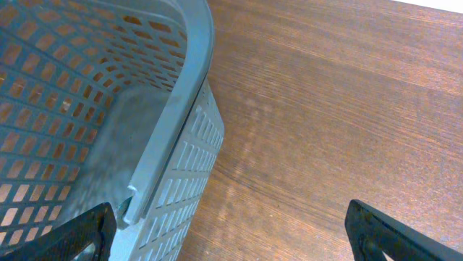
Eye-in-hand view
The lateral offset of the basket at pixel x=111, y=127 from the gripper fingertips is 9.0 inches to the left.
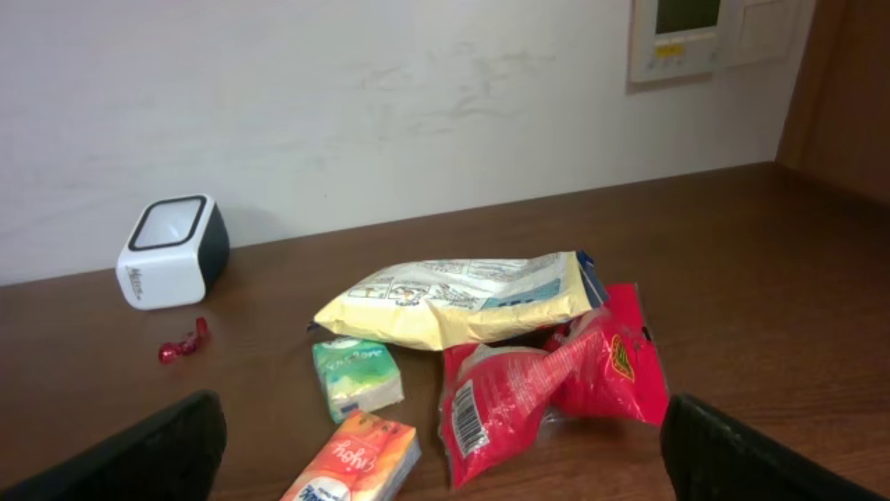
The lateral offset of the orange box at pixel x=363, y=464 from the gripper fingertips is 1.8 inches to the left.
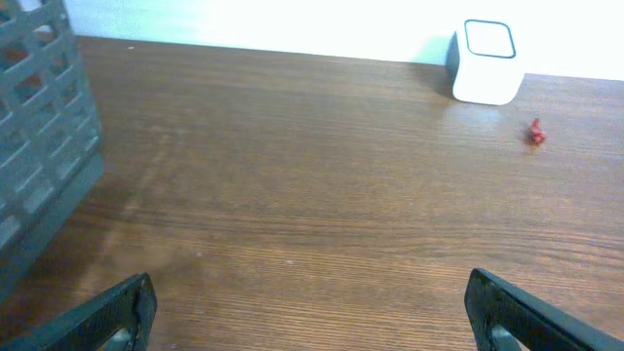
The lateral offset of the grey basket at pixel x=51, y=130 from the gripper fingertips is 7.9 inches to the left.
